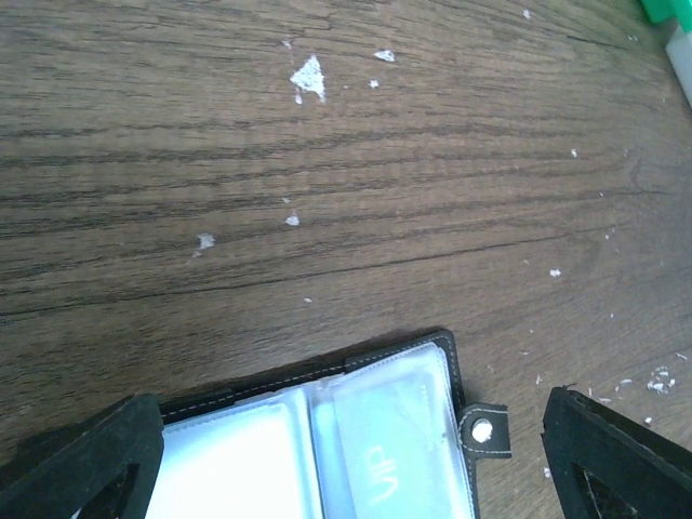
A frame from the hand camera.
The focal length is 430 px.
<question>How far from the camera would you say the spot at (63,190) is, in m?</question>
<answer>0.123 metres</answer>
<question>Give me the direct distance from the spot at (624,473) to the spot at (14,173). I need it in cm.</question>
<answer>15.8 centimetres</answer>
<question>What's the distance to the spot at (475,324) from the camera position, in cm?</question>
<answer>20.2 centimetres</answer>
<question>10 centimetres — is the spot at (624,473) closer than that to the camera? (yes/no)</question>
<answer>yes</answer>
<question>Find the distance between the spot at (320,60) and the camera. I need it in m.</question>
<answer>0.171 metres</answer>
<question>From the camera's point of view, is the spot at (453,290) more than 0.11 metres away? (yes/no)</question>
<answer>yes</answer>
